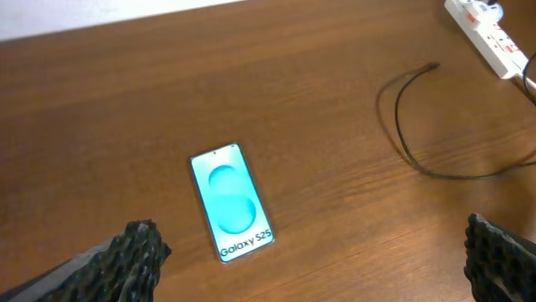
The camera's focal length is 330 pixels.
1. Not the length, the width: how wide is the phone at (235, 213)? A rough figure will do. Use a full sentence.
A gripper closing on the phone at (235, 213) needs an opening of about 69 mm.
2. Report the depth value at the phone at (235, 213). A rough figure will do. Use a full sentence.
The image puts the phone at (235, 213) at a depth of 414 mm.
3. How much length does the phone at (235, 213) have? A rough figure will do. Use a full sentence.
Based on the photo, the length of the phone at (235, 213) is estimated at 144 mm.
